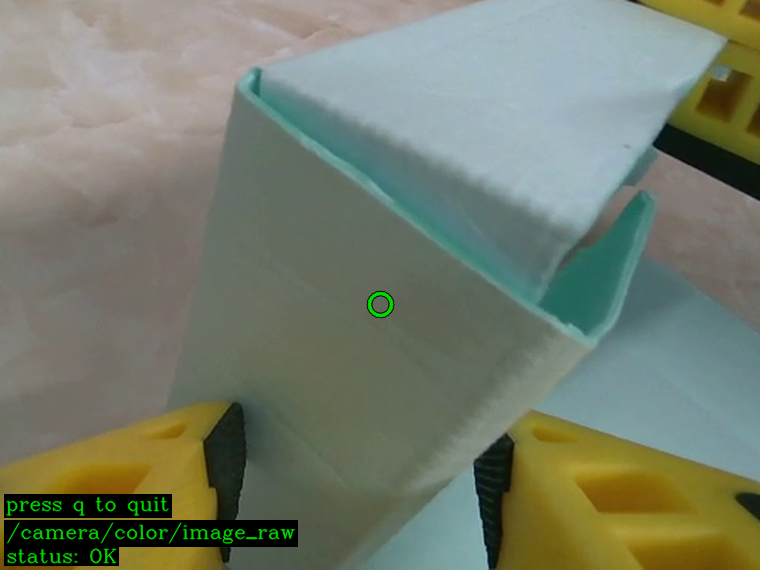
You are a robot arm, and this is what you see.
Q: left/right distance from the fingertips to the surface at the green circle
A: 0.2 cm right
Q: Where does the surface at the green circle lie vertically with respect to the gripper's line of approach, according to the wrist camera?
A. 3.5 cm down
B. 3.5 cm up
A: B
